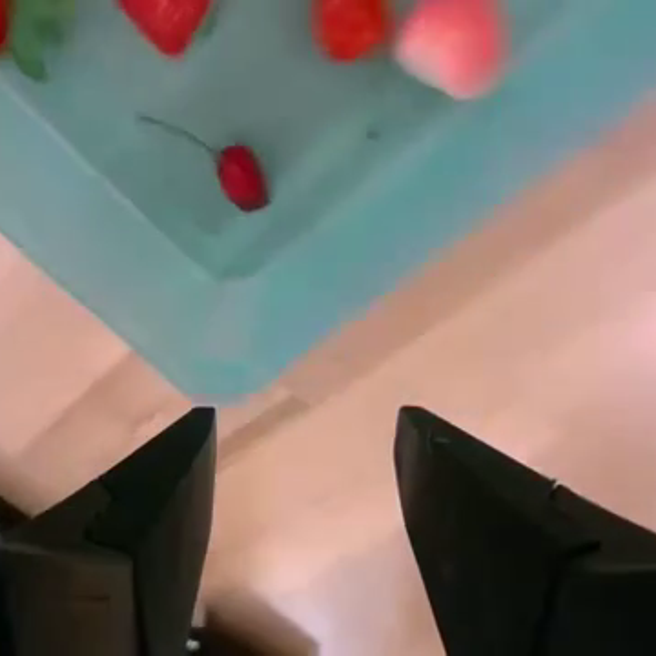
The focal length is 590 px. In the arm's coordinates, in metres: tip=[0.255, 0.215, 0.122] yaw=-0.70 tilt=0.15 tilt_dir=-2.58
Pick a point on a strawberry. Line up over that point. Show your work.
Strawberry: pixel (341, 35)
Where the gripper would land: (297, 218)
Gap right in the image: about 0.013 m
Gap up in the image: about 0.064 m
Image right, in the arm's axes = (cos(yaw), sin(yaw)) = (cos(-0.70), sin(-0.70)) = (0.765, -0.644)
Image up, in the arm's axes = (-sin(yaw), cos(yaw)) = (0.644, 0.765)
Move = gap right * image right + gap up * image up = 0.013 * (0.765, -0.644) + 0.064 * (0.644, 0.765) = (0.051, 0.041) m
Goal = tip + move = (0.255, 0.215) + (0.051, 0.041) = (0.306, 0.256) m
Distance to move = sqrt(0.051^2 + 0.041^2) = 0.065 m
Lined up before moving (within 0.02 m)? 0.065 >= 0.02, so no
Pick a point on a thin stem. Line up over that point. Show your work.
Thin stem: pixel (183, 133)
Where the gripper would land: (297, 218)
Gap right in the image: about -0.043 m
Gap up in the image: about 0.032 m
Image right, in the arm's axes = (cos(yaw), sin(yaw)) = (cos(-0.70), sin(-0.70)) = (0.765, -0.644)
Image up, in the arm's axes = (-sin(yaw), cos(yaw)) = (0.644, 0.765)
Move = gap right * image right + gap up * image up = -0.043 * (0.765, -0.644) + 0.032 * (0.644, 0.765) = (-0.012, 0.052) m
Goal = tip + move = (0.255, 0.215) + (-0.012, 0.052) = (0.243, 0.267) m
Distance to move = sqrt((-0.012)^2 + 0.052^2) = 0.053 m
Lined up before moving (within 0.02 m)? 0.053 >= 0.02, so no
